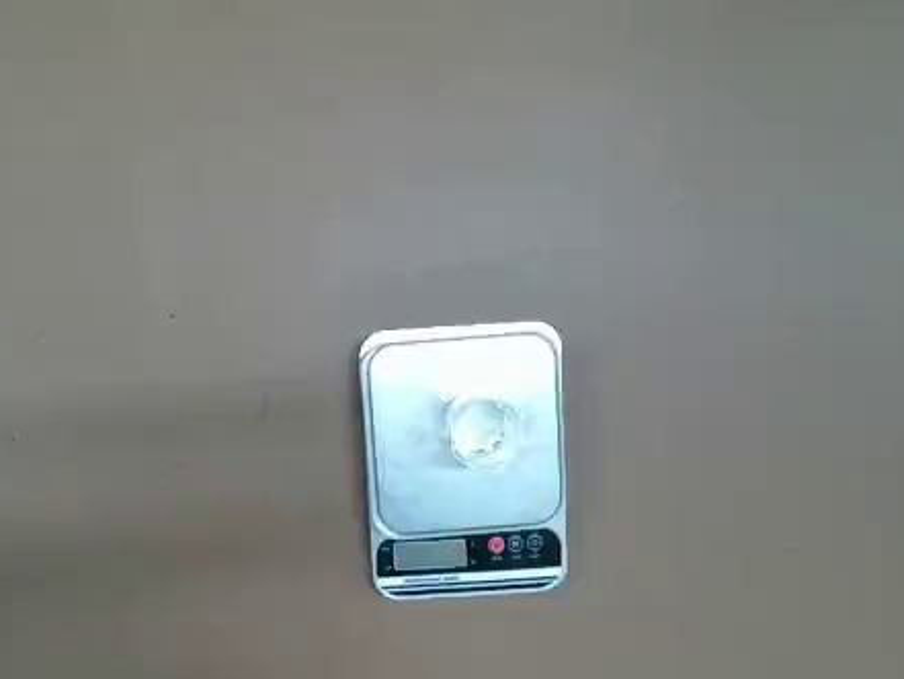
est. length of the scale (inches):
7.9
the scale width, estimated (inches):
5.7
